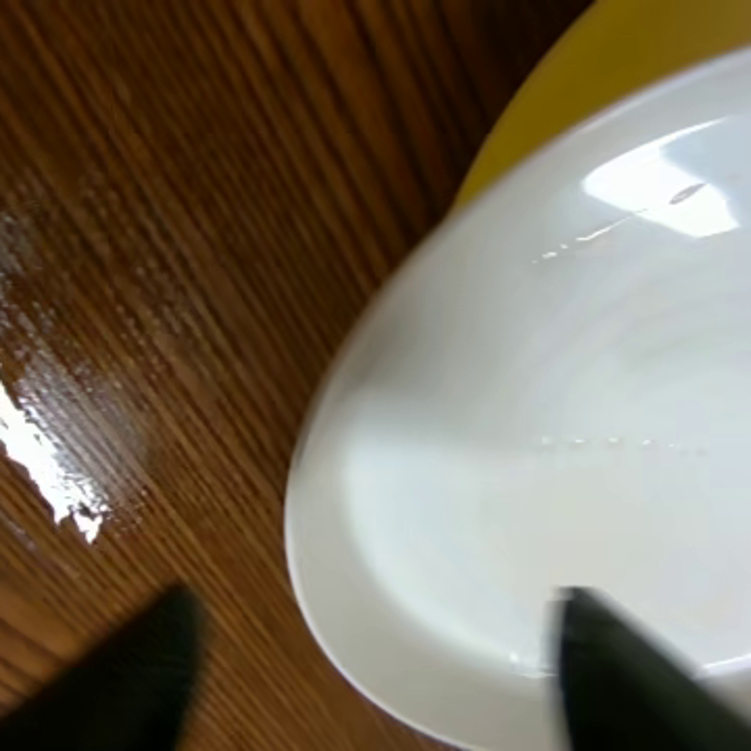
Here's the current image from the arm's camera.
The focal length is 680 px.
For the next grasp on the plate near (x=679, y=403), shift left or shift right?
right

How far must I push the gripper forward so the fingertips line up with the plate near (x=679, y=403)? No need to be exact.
7 cm along the approach axis.

